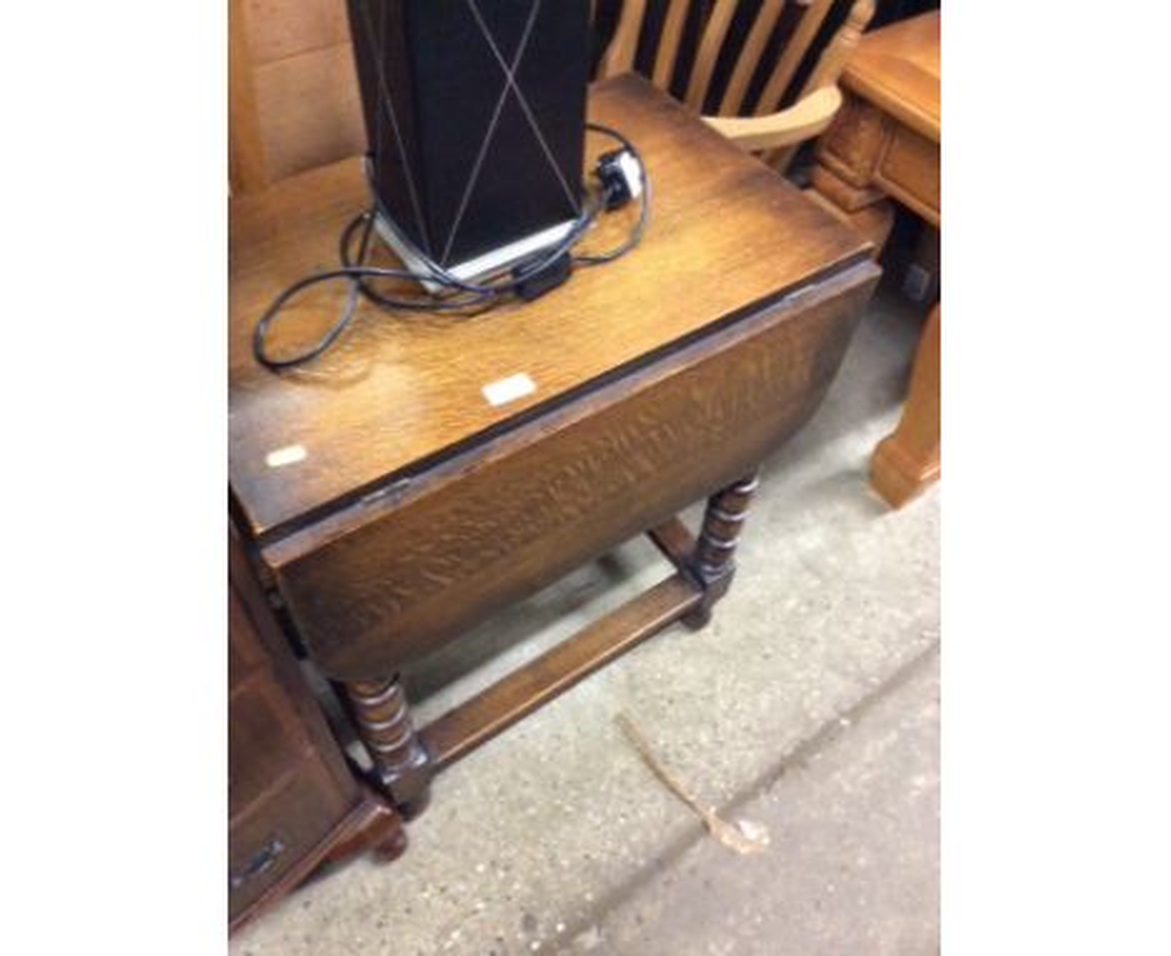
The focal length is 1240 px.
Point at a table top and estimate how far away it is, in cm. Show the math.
Position in the image: (544, 341)
Endpoints: (233, 416), (809, 201)
Apparent size = √((809 - 233)² + (416 - 201)²) = 615 px
Actual size ≈ 47.7 cm
Distance from the camera = focal length · actual size / apparent size = 1240 · 47.7 / 615 = 96.2 cm
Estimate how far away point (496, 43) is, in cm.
86.2
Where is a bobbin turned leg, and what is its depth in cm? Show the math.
Position in the image: (719, 544)
Endpoints: (696, 626), (741, 479)
Apparent size = √((741 - 696)² + (626 - 479)²) = 154 px
Actual size ≈ 16.9 cm
Distance from the camera = focal length · actual size / apparent size = 1240 · 16.9 / 154 = 136.1 cm
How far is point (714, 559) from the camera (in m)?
1.38
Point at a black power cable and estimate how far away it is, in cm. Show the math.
Position in the image: (444, 279)
Endpoints: (253, 334), (649, 203)
Apparent size = √((649 - 253)² + (334 - 203)²) = 417 px
Actual size ≈ 32.6 cm
Distance from the camera = focal length · actual size / apparent size = 1240 · 32.6 / 417 = 96.9 cm
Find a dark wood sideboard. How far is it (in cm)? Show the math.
Position in the image: (283, 762)
Endpoints: (233, 531), (304, 877)
Apparent size = √((304 - 233)² + (877 - 531)²) = 353 px
Actual size ≈ 29.9 cm
Distance from the camera = focal length · actual size / apparent size = 1240 · 29.9 / 353 = 105.0 cm
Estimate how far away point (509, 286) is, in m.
0.97
